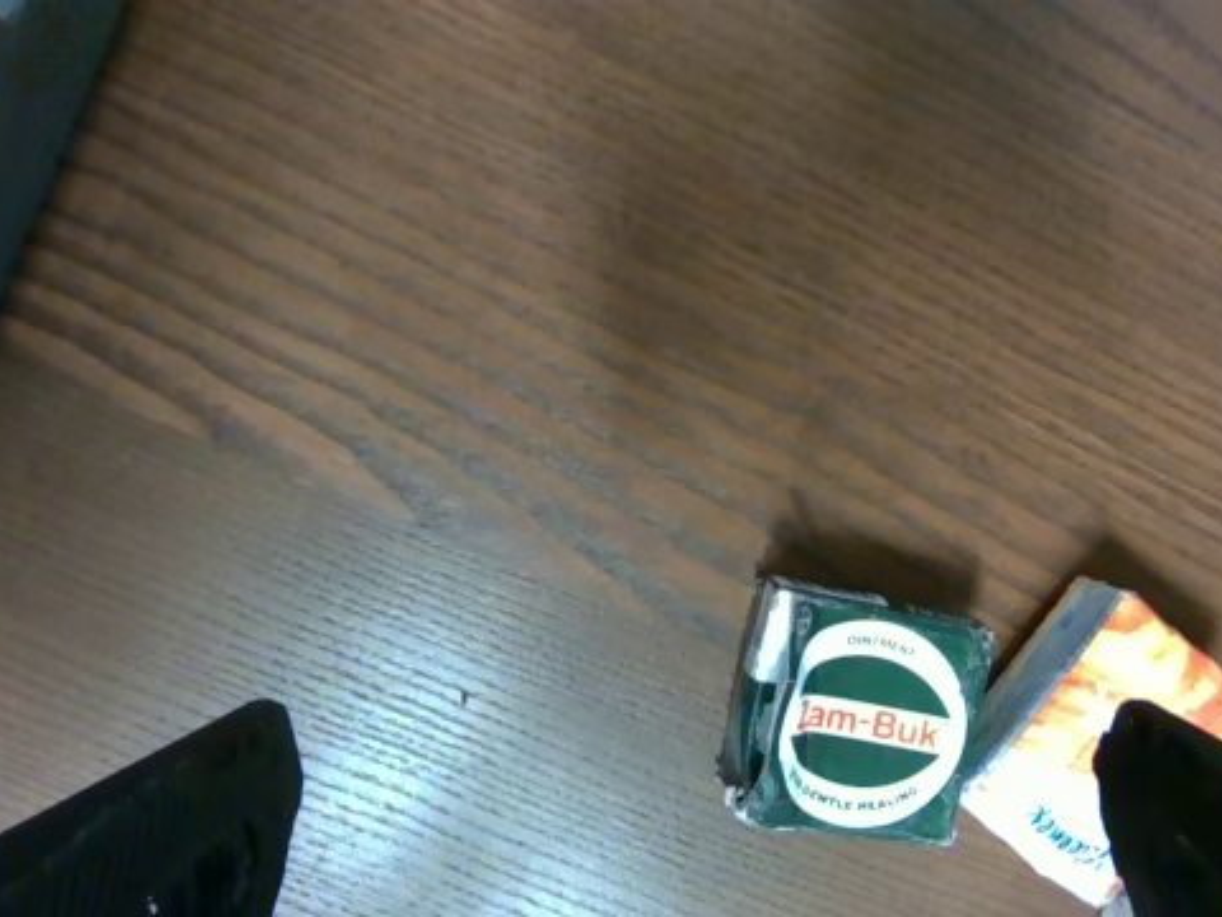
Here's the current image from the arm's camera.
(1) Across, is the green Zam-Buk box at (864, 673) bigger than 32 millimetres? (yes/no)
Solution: Yes.
